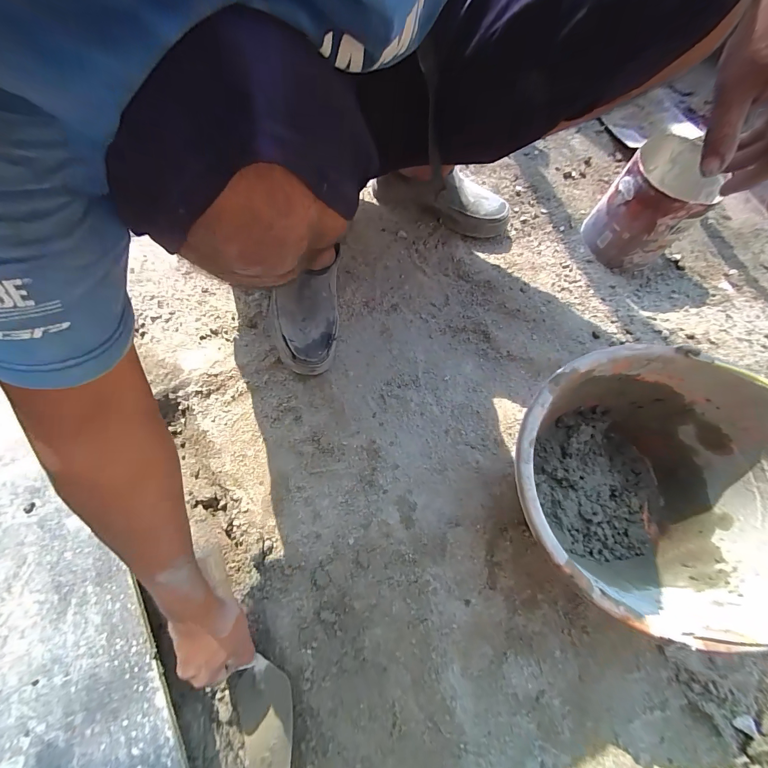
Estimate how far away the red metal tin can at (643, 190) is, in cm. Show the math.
Edges: (584, 243), (702, 138)
True size ≈ 28.8 cm
Apparent size = √((702 − 584)² + (243 − 138)²) = 158 px
Focal length ≈ 350 px
Distance = focal length × true size ÷ apparent size = 350 × 28.8 ÷ 158 = 63.8 cm
